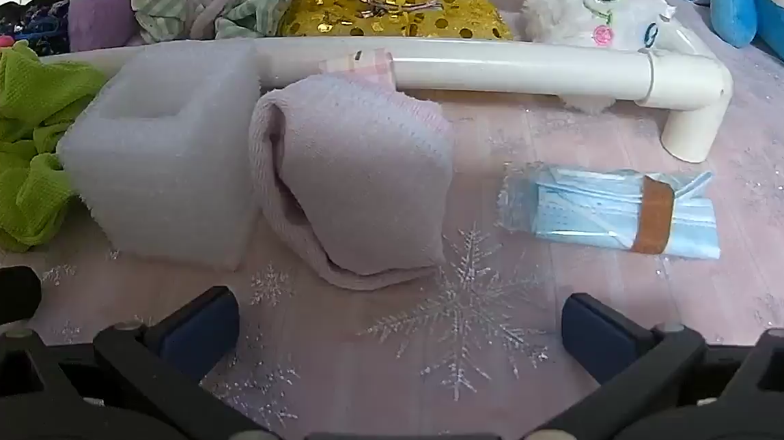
- If the blue mask pack is tapped gently on its left side as the camera sees it, so it shifts a bit, are the white foam block near 164,157 and the blue mask pack further apart or closer together afterwards?
= further apart
- If the arm on the image's left takes whichever of the two is further left, which does it take, the white foam block near 164,157 or the white fluffy toy?
= the white foam block
- Working rightmost-first in the camera view, which should be grasped before the other, the blue mask pack or the gold sequin pouch?
= the blue mask pack
- If a tool must reach the gold sequin pouch from the side facing the white fluffy toy, is that left or right, from the camera's view?
= right
- Which of the gold sequin pouch or the white foam block near 164,157 sits with a smaller gap to the image's upper border?
= the gold sequin pouch
- If the white foam block near 164,157 and the white fluffy toy were towed in a line straight toward the camera, would the white foam block near 164,157 be in front?
= yes
